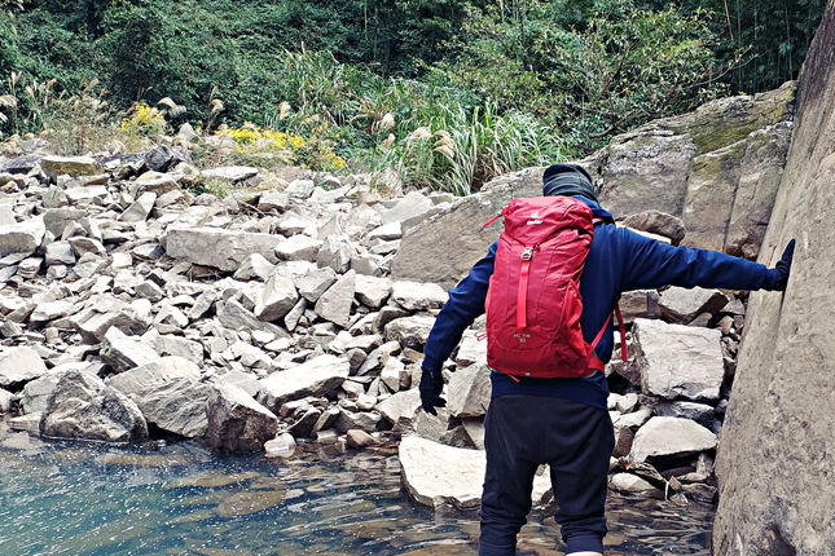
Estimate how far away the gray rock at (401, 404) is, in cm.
618.4
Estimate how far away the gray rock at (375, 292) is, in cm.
759.0
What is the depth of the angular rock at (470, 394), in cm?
549.6
